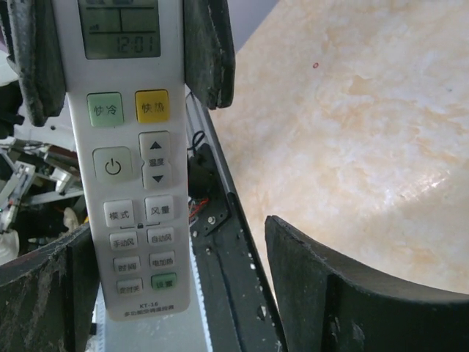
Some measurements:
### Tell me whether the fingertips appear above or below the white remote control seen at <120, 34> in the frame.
The fingertips appear below the white remote control seen at <120, 34> in the frame.

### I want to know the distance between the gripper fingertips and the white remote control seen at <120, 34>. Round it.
Close to 9 cm.

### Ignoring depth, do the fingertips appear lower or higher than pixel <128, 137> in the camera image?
In the camera image, the fingertips appear lower than pixel <128, 137>.

